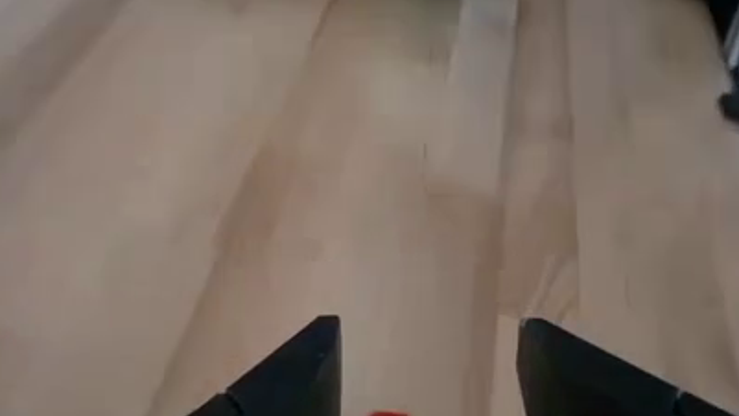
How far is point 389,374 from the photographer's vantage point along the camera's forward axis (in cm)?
26.2

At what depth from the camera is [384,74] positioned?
0.393m

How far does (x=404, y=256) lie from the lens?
30.5cm

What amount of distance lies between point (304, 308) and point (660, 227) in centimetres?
23.6

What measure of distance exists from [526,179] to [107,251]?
237 mm

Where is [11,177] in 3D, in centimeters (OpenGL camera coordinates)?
(-16.5, 1.4, -27.6)

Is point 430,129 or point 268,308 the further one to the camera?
point 430,129

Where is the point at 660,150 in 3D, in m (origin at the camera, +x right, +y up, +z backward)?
(0.206, 0.041, -0.422)

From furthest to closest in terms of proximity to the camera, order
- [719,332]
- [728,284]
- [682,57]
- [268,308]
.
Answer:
[682,57] → [728,284] → [719,332] → [268,308]

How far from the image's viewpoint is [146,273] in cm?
26.3

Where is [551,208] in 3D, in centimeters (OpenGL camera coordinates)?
(10.8, -0.1, -35.4)

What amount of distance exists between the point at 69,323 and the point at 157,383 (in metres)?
0.045

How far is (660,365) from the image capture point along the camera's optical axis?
30.3 cm

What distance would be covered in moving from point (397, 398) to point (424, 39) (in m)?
0.269

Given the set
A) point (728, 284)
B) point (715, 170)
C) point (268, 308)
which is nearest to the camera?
point (268, 308)

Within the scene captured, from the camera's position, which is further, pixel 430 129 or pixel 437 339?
pixel 430 129

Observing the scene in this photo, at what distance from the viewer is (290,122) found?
1.131 feet

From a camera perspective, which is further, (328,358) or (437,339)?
(437,339)

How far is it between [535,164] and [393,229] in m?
0.117

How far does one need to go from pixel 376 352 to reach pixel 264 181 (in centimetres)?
10.8

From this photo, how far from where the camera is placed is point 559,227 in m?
0.347

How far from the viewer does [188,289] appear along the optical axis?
0.865ft

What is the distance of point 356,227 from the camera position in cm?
30.9
